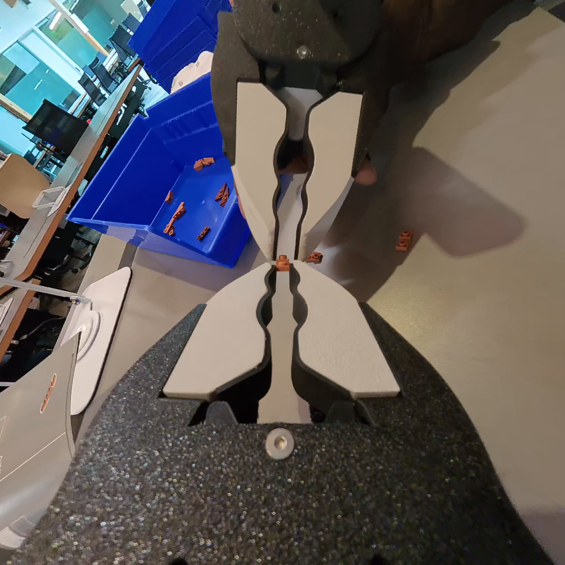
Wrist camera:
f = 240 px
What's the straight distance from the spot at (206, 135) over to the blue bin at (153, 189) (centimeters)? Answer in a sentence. I get 14.5 centimeters.
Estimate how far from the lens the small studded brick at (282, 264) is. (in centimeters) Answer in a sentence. That's 13.4 centimeters.
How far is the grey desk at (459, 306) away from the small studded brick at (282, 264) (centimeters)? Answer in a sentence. It comes to 11.5 centimeters.
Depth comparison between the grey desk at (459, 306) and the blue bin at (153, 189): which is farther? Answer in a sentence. The blue bin is further away.
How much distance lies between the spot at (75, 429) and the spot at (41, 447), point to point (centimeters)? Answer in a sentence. It comes to 13.7 centimeters.
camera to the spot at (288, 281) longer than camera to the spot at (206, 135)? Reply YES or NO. NO.
